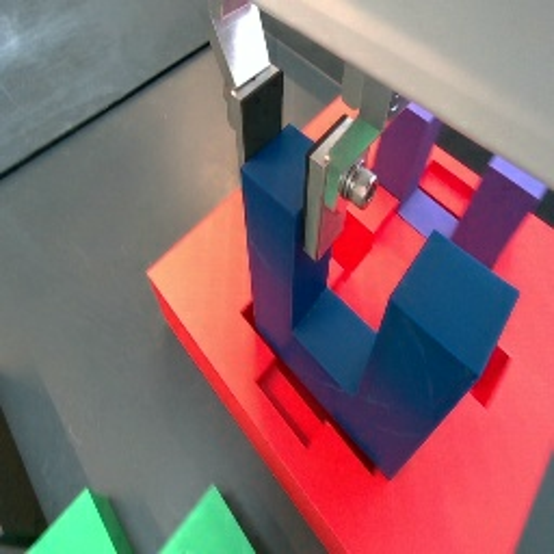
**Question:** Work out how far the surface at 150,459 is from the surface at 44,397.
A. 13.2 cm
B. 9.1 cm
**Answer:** B

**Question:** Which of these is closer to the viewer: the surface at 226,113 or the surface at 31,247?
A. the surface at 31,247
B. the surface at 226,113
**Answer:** A

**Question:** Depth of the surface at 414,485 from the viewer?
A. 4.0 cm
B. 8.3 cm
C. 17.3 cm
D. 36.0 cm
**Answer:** C

